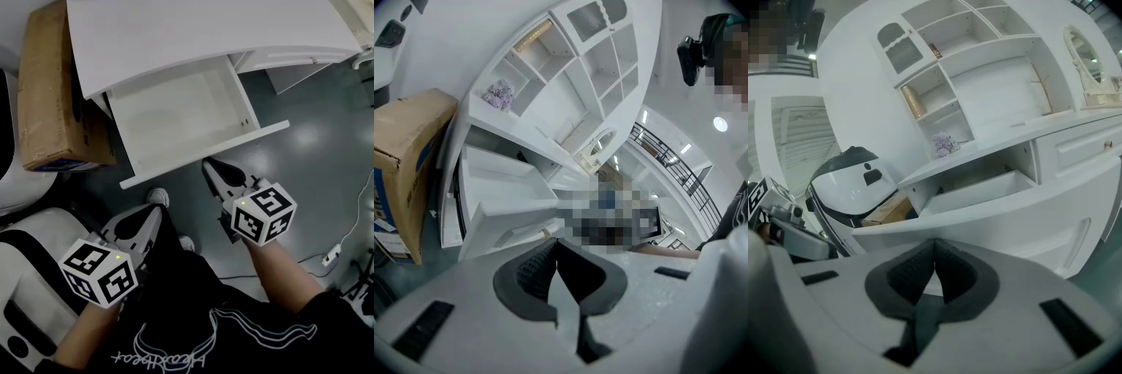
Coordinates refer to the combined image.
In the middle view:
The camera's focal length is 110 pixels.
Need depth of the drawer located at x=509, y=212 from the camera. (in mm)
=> 103 mm.
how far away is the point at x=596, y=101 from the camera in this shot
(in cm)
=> About 73.9 cm.
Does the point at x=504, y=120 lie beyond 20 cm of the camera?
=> yes
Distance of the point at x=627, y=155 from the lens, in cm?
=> Its depth is about 416.0 cm.
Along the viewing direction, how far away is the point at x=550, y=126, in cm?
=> 96.4 cm, roughly.
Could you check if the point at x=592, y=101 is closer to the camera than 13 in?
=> no
